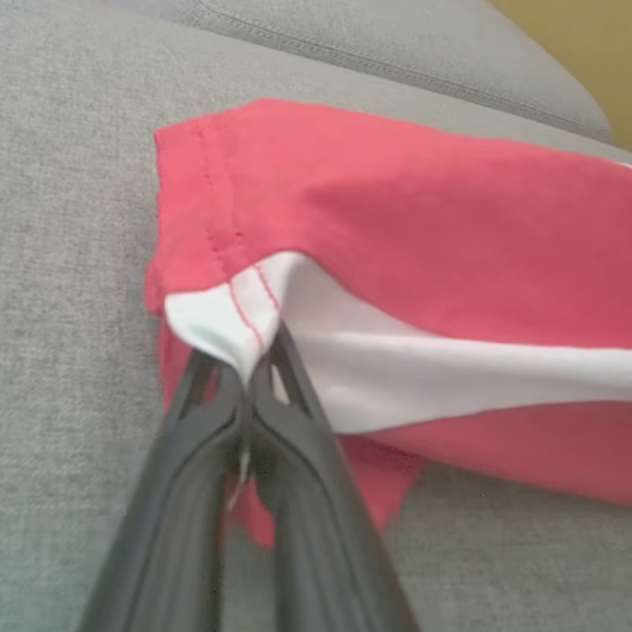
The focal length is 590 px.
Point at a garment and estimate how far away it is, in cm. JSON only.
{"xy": [515, 318], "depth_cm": 13.6}
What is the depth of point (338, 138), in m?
0.150
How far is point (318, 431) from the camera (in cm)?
7.6
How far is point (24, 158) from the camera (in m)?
0.175
